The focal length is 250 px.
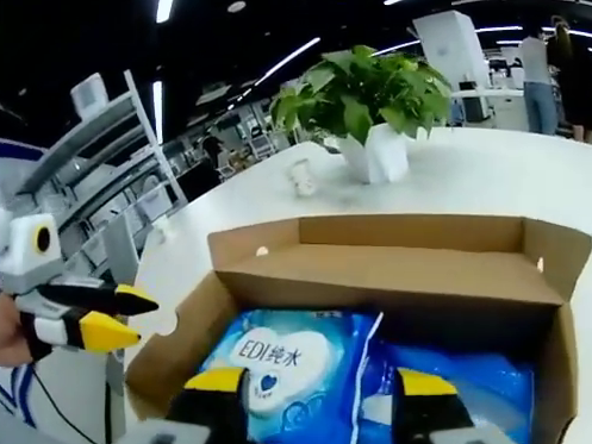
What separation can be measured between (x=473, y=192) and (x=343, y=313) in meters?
0.351

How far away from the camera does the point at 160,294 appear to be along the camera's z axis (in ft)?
1.558

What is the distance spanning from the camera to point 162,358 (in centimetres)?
18.3

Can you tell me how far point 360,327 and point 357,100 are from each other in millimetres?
407

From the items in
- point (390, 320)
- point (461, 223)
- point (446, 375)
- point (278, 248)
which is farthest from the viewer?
point (278, 248)

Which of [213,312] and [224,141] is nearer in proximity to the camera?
[213,312]

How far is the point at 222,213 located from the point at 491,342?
81.0 cm

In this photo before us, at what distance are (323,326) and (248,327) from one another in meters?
0.091

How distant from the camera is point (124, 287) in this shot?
197mm

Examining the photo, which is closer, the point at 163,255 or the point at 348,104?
the point at 348,104

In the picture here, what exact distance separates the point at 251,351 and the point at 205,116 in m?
6.446

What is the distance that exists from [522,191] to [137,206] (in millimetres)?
2317

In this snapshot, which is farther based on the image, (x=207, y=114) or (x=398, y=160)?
(x=207, y=114)

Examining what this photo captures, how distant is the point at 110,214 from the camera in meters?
2.842

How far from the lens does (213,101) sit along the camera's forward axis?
5518mm

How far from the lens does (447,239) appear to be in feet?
0.773

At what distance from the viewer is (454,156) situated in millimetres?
523

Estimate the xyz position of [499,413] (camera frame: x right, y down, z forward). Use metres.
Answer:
(0.095, 0.087, 0.060)

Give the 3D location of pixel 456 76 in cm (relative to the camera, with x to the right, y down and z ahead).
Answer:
(305.7, -306.1, 363.0)

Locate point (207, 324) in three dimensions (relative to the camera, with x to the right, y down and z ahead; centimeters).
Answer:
(-9.1, 10.0, 22.7)

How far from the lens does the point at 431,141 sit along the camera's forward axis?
27.90 inches

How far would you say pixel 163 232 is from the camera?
88.9cm

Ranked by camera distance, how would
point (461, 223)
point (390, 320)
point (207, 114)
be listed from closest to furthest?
point (390, 320), point (461, 223), point (207, 114)
